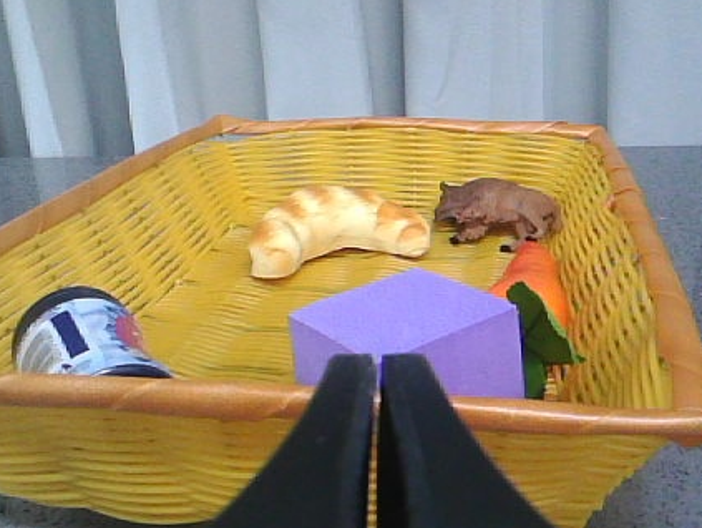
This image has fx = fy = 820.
closer to camera (pixel (229, 432) vs pixel (692, 289)): pixel (229, 432)
camera depth of pixel (633, 450): 22.7 centimetres
estimated depth of pixel (424, 434): 8.9 centimetres
pixel (530, 259) depth (from camera): 39.9 centimetres
